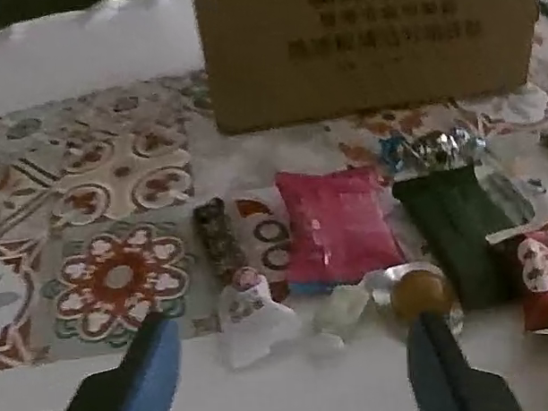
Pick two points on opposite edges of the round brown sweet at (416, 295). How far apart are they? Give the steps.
Physical size ~ 2.7 cm
Opposite edges: (391, 302), (450, 286)
Apparent size = sqrt((450 - 391)**2 + (302 - 286)**2) = 61 px
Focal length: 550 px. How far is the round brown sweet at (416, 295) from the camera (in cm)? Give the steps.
Distance = focal length * physical size / apparent size = 550 * 2.7 / 61 = 24.3 cm
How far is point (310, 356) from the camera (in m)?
0.22
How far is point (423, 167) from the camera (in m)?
0.32
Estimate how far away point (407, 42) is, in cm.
34.6
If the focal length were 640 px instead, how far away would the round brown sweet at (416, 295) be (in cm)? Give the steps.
Distance = focal length * physical size / apparent size = 640 * 2.7 / 61 = 28.3 cm
